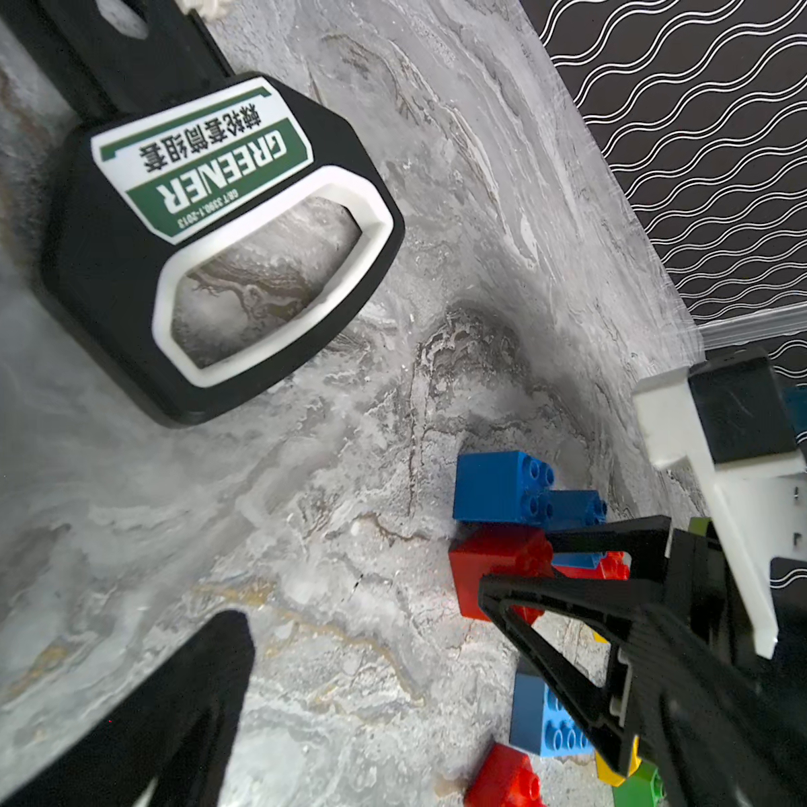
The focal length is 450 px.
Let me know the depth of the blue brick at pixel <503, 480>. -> 8.6 inches
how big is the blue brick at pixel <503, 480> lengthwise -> 1.8 inches
